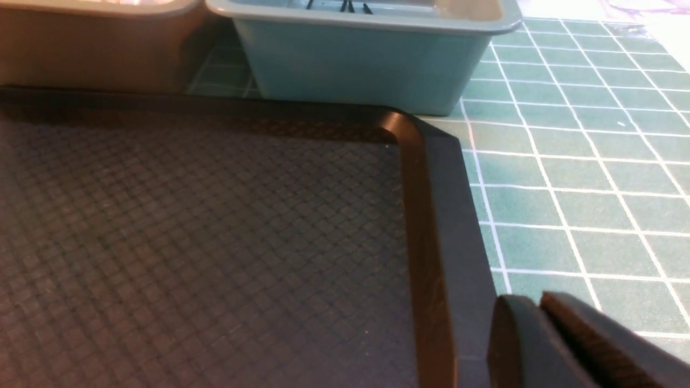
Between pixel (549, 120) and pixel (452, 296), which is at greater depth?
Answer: Pixel (549, 120).
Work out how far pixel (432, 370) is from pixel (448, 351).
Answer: 1.7cm.
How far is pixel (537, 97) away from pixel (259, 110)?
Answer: 25.4cm.
